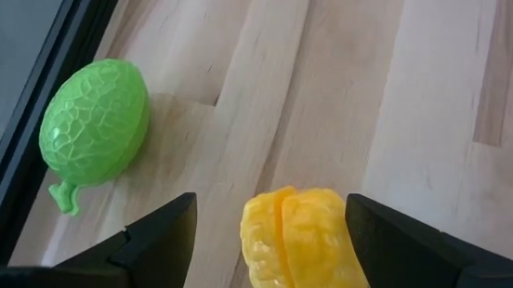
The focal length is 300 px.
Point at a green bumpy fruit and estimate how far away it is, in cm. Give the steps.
Pixel: (97, 114)
Edge pixels: (50, 166), (143, 81)
Size in pixels = sqrt((143 - 50)**2 + (166 - 81)**2) = 126 px
Physical size ~ 6.2 cm
Distance from the camera = focal length * physical size / size in pixels = 300 * 6.2 / 126 = 14.8 cm
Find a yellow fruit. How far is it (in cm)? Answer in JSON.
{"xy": [305, 270], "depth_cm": 10.9}
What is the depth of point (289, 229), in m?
0.11
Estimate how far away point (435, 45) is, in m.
0.16
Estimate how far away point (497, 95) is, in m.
0.15
